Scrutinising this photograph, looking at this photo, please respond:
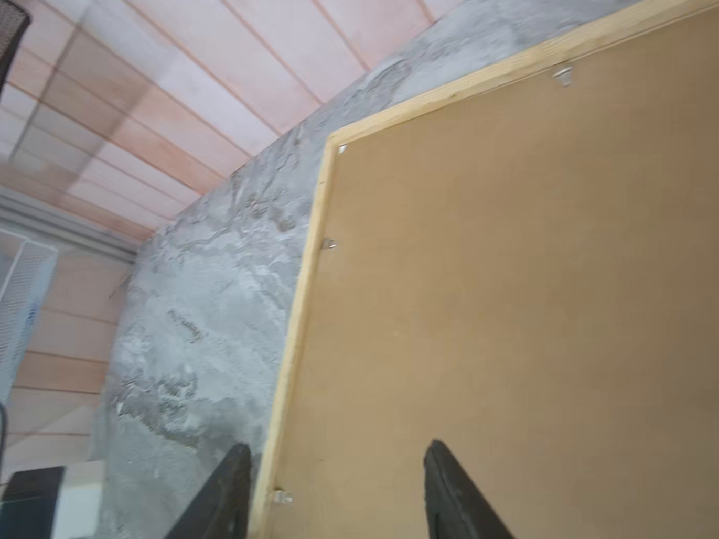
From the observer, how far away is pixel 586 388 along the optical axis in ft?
0.597

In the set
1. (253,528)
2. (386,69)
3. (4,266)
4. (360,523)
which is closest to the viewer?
(360,523)

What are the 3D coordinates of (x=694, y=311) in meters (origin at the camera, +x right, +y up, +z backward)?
(0.150, -0.017, -0.169)

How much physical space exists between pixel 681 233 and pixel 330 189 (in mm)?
255

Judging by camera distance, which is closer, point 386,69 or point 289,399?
point 289,399

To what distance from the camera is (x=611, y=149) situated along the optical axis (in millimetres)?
210

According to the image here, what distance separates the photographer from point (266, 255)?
398mm

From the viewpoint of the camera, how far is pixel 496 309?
0.218m

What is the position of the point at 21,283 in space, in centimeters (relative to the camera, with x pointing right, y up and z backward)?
(-52.8, -2.1, -51.3)

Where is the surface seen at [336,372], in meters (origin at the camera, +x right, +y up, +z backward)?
(-0.019, -0.074, -0.272)

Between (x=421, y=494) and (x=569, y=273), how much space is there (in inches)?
5.66

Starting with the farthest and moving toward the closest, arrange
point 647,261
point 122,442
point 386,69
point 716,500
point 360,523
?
point 122,442 > point 386,69 > point 360,523 > point 647,261 > point 716,500

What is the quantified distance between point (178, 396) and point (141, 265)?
1.094 ft

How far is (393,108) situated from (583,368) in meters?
0.249

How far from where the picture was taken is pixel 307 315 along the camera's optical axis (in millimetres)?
311

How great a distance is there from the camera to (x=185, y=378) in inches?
16.78

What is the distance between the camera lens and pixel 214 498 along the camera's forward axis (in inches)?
2.83

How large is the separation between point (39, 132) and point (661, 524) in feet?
2.320

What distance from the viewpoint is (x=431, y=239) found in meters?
0.260

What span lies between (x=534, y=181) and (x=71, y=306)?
0.792m

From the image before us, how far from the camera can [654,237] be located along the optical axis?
0.186m

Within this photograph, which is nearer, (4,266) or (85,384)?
(4,266)

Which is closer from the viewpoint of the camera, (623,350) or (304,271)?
(623,350)
